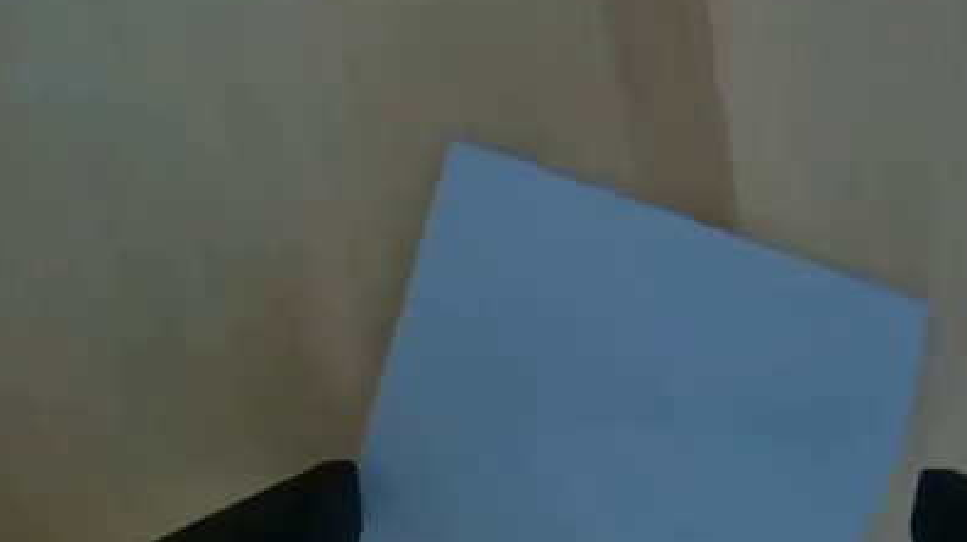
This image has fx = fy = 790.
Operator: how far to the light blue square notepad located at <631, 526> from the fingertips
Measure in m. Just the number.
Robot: 0.015
